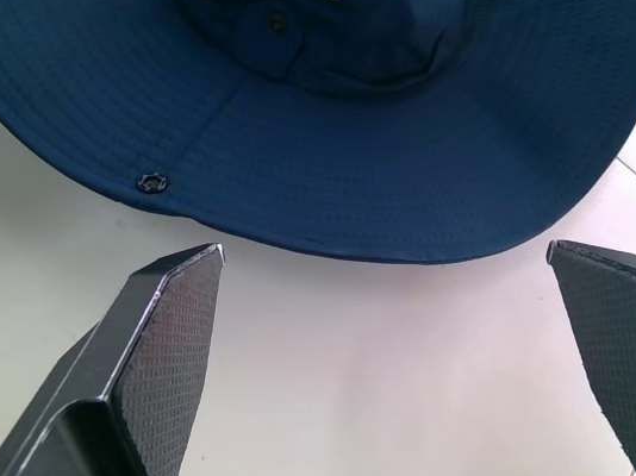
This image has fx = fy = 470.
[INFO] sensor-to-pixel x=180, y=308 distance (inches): 3.0
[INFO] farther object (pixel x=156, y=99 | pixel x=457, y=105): pixel x=457, y=105
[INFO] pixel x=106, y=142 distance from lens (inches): 5.7
